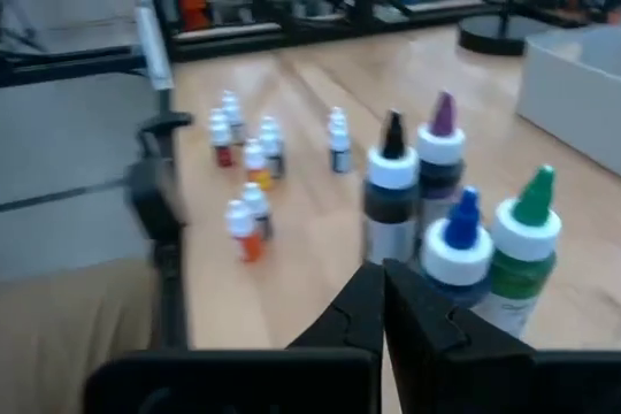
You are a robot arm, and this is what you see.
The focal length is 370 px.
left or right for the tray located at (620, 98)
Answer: right
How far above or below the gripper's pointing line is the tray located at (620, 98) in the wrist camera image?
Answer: up: 3.3 centimeters
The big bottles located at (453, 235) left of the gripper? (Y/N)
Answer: N
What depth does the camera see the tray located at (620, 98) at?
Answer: 31.7 centimeters
